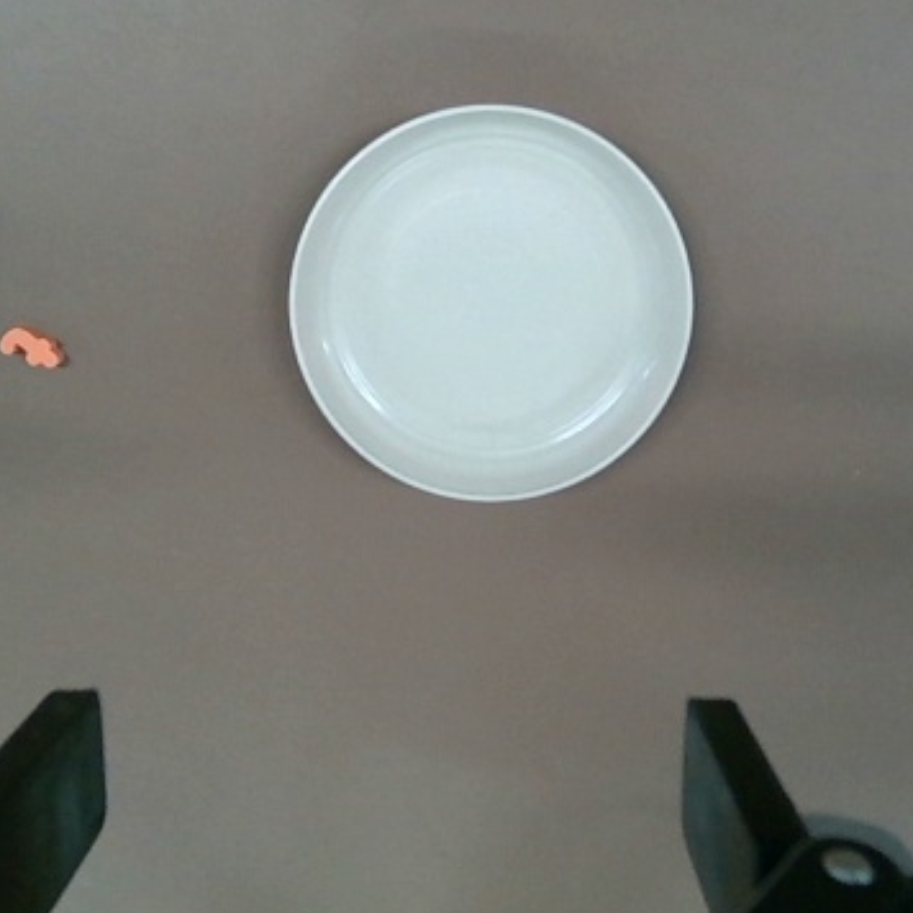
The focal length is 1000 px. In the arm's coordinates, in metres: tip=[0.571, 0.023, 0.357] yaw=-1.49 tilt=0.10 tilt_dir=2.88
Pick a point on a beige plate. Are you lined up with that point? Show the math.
Beige plate: pixel (488, 306)
Spot straight below the gripper: (463, 328)
Offset right in the image ≈ 0.013 m
Offset up in the image ≈ 0.012 m
Image right, in the arm's axes = (cos(yaw), sin(yaw)) = (cos(-1.49), sin(-1.49)) = (0.081, -0.997)
Image up, in the arm's axes = (-sin(yaw), cos(yaw)) = (0.997, 0.081)
Move = offset right × image right + offset up × image up = 0.013 × (0.081, -0.997) + 0.012 × (0.997, 0.081) = (0.013, -0.012) m
Goal = tip + move = (0.571, 0.023) + (0.013, -0.012) = (0.584, 0.011) m
Length of the move = √(0.013² + (-0.012)²) = 0.018 m
Lined up (within 0.02 m)? 0.018 < 0.02, so yes
